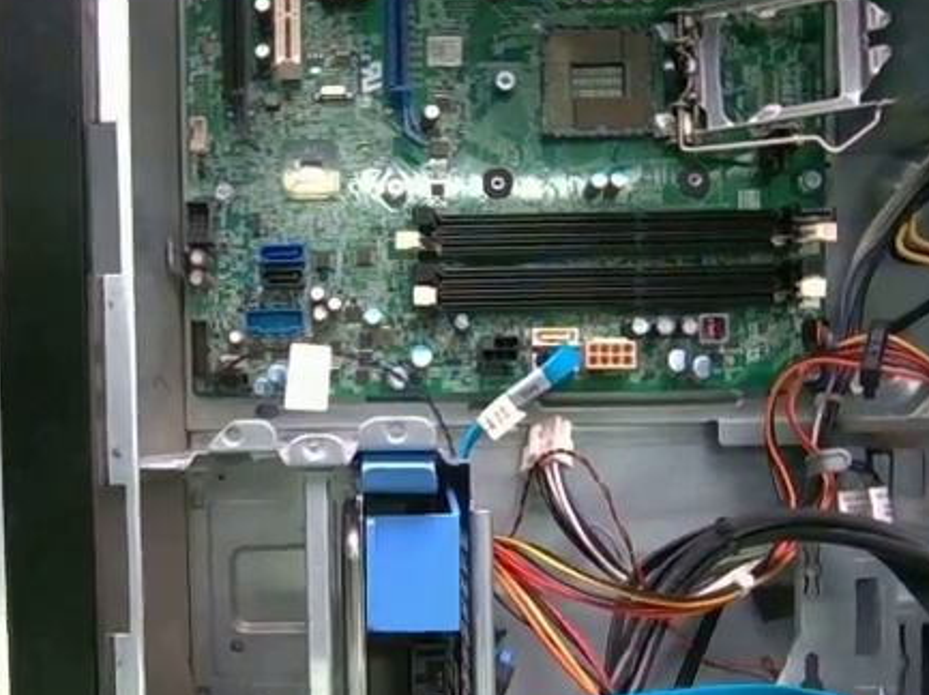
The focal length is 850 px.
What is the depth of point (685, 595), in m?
0.284
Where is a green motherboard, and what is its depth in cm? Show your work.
Location: (425, 106)
Endpoints: (187, 167), (822, 167)
Size in the image = 822 − 187 = 635 px
Real size ≈ 24.4 cm
Depth = focal length × real size / size in the image = 850 × 24.4 / 635 = 32.7 cm
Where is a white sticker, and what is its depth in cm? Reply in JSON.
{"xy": [310, 361], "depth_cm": 27.5}
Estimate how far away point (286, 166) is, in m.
0.327
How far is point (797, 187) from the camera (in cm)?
32.2
